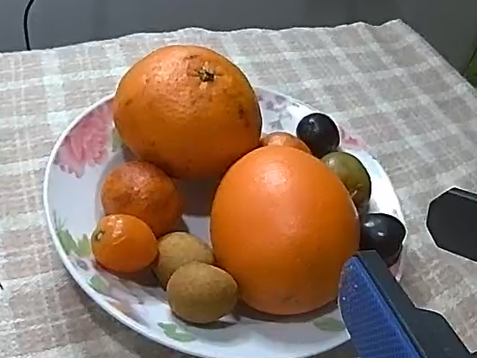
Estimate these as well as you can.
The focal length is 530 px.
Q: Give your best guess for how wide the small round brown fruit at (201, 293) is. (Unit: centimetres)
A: About 3 centimetres.
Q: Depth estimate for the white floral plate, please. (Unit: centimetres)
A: About 27 centimetres.
